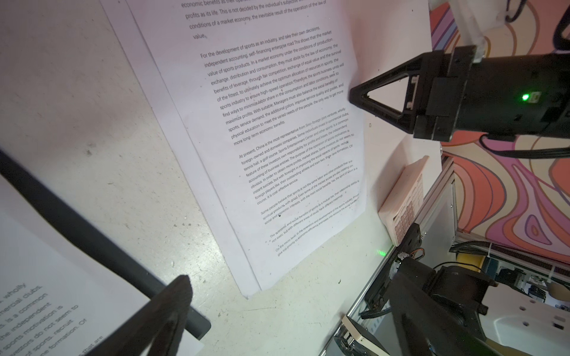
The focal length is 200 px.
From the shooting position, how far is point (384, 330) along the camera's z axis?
17.55 inches

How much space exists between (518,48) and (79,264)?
615 mm

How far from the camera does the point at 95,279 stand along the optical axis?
0.145 metres

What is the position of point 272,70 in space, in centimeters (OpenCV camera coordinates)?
(-1.4, -9.6, 19.6)

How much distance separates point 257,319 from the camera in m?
0.242

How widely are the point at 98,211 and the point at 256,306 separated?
18.4cm

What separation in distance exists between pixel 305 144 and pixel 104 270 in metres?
0.205

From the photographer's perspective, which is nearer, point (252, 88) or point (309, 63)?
point (252, 88)

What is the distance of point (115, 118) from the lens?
0.138 meters

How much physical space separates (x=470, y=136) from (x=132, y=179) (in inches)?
24.55

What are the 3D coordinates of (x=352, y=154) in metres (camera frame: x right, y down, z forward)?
(0.095, -0.028, 0.286)

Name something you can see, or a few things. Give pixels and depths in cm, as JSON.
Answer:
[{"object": "scuffed white table", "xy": [92, 123], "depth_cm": 13.2}]

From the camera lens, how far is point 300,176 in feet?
0.786

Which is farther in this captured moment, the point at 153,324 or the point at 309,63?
the point at 309,63

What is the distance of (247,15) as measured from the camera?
17.4 cm

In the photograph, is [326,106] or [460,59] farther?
[326,106]

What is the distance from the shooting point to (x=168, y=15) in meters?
0.144

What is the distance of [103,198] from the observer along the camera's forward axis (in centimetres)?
14.2
